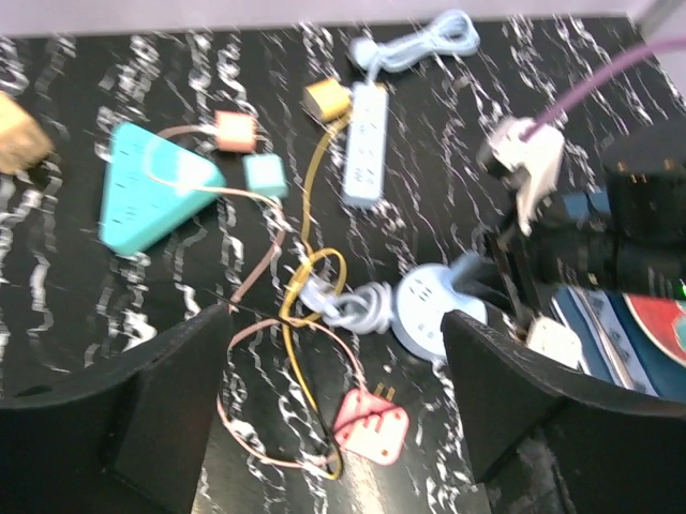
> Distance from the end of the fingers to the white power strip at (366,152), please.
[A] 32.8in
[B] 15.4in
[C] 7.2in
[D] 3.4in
B
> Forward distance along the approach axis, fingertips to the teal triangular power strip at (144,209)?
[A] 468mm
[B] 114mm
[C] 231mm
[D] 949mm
C
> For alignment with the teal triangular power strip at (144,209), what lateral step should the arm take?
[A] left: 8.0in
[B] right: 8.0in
A
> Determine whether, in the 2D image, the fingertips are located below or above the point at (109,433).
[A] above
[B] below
A
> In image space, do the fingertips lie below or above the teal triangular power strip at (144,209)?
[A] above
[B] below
B
